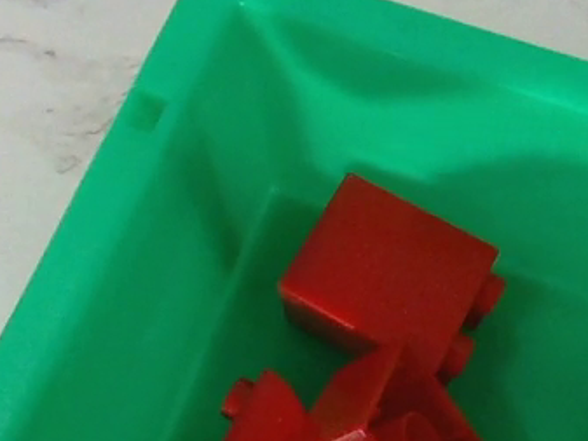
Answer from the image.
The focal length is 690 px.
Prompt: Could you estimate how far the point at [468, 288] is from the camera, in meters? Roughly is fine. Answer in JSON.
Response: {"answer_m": 0.15}

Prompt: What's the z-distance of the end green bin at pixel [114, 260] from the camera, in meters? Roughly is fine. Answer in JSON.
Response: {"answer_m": 0.11}

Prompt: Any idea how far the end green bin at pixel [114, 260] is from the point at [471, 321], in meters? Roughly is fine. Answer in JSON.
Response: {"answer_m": 0.08}

